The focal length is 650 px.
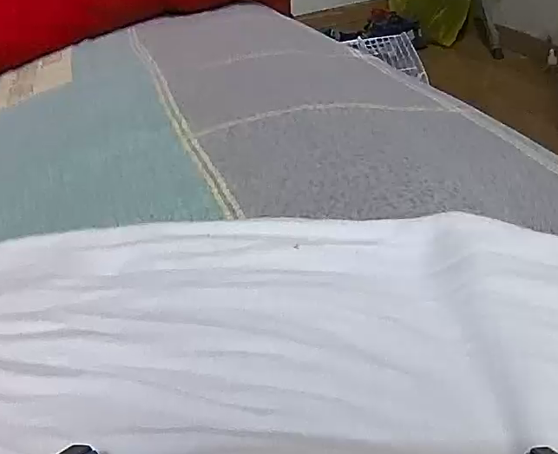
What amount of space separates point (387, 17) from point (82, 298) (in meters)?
2.106

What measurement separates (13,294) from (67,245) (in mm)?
30

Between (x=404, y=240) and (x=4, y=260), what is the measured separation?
0.497 ft

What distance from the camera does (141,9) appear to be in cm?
59.8

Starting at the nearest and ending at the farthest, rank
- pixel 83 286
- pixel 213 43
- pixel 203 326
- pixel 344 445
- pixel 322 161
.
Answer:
pixel 344 445
pixel 203 326
pixel 83 286
pixel 322 161
pixel 213 43

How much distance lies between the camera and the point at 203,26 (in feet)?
1.823

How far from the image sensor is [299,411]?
149 mm

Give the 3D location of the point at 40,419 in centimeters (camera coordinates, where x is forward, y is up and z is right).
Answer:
(15.9, -5.0, -6.4)

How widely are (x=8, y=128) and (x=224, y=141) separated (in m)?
0.191

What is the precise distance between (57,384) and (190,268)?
0.194ft

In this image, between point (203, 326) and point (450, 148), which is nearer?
point (203, 326)

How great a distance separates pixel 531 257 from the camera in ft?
0.643

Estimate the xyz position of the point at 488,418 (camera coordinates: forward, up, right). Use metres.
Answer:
(0.137, -0.043, 0.048)

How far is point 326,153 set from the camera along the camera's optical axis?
279 millimetres

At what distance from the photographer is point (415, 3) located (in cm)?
202.9

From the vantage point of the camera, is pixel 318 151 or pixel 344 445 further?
pixel 318 151

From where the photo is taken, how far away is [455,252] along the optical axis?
0.199m

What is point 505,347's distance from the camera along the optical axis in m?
0.158

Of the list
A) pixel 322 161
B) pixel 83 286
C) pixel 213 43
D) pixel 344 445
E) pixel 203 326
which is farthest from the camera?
pixel 213 43

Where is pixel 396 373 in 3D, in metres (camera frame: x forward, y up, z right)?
(0.155, -0.036, 0.029)

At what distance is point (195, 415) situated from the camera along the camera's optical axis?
15.3cm

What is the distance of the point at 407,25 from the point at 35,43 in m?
1.672

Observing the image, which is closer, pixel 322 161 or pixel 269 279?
pixel 269 279
